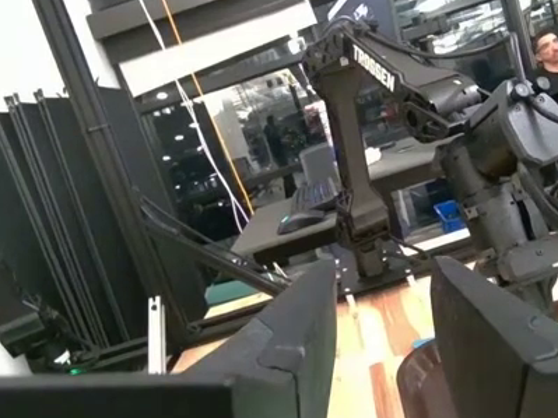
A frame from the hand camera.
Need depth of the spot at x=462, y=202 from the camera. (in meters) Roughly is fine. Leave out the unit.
0.4
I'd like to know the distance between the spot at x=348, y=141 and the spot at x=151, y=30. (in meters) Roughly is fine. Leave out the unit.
3.4
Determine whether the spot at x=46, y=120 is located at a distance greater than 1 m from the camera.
yep
